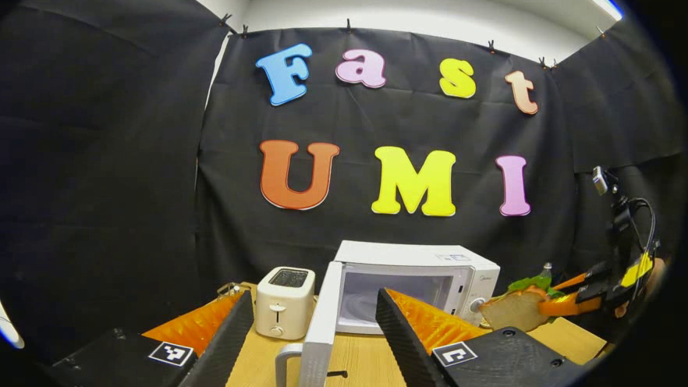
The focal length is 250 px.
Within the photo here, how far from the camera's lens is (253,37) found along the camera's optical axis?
39.70 inches

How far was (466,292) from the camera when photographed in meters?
0.494

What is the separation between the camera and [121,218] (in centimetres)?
59.2

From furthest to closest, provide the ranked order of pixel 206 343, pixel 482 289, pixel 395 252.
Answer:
1. pixel 395 252
2. pixel 482 289
3. pixel 206 343

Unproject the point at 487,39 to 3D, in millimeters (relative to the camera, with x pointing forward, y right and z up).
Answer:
(1015, 879, 1012)

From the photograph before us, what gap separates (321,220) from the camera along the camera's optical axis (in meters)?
0.949

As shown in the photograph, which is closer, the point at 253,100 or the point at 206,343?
the point at 206,343

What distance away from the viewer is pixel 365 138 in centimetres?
97.8

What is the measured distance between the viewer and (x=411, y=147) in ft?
3.204

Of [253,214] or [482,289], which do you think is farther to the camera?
[253,214]

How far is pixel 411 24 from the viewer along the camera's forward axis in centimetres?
107.3

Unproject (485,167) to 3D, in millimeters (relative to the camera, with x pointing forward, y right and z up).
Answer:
(947, 613, 122)

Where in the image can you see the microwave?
(418, 281)

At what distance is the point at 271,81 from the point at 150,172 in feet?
2.249

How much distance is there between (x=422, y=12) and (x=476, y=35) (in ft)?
1.208

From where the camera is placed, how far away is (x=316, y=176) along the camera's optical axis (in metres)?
0.959

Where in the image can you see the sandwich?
[516, 304]

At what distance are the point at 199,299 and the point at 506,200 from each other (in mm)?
1447

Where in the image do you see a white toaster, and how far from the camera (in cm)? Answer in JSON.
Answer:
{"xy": [285, 302], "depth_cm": 48.0}

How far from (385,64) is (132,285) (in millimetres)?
1489
